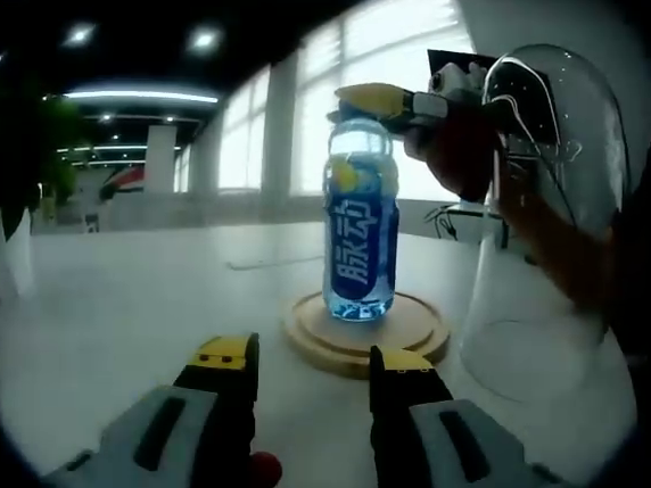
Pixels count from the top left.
Operator: Would you mind estimating how wide the bottle at pixel column 360, row 174 is, in cm? Digits only.
Robot: 6.3
Operator: what is distance of the bottle at pixel column 360, row 174 to the camera
(in cm) Digits only.
Robot: 18.9
